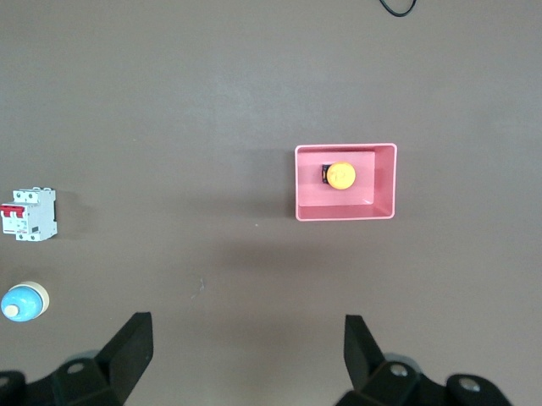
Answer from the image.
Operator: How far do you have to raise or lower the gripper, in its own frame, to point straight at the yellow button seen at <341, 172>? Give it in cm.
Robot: The TCP, moving up or down in gripper coordinates to center on the yellow button seen at <341, 172>, needs to go 6.9 centimetres up.
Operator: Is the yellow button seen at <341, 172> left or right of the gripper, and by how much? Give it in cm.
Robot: For the yellow button seen at <341, 172>: 10.8 centimetres right.
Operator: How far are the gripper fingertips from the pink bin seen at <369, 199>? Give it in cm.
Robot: The gap is 42.1 centimetres.
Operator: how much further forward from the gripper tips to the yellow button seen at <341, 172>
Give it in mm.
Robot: 297 millimetres ahead.
